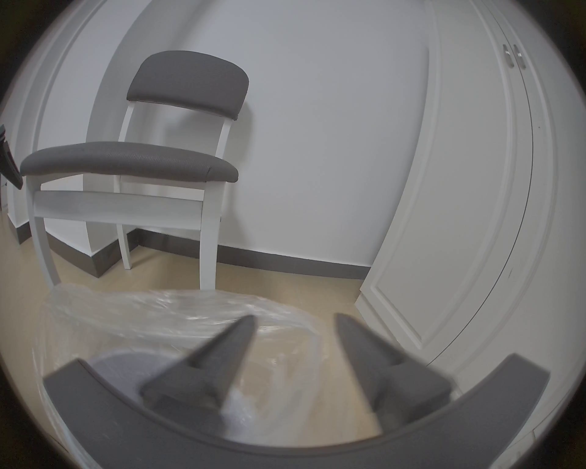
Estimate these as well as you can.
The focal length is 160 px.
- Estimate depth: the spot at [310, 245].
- 750 millimetres
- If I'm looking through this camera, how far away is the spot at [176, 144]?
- 456 millimetres
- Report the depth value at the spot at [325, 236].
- 748 millimetres
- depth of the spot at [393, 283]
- 475 millimetres
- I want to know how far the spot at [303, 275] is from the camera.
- 797 millimetres
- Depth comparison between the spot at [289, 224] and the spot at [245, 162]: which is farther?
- the spot at [289, 224]
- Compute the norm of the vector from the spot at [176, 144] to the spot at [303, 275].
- 806 millimetres
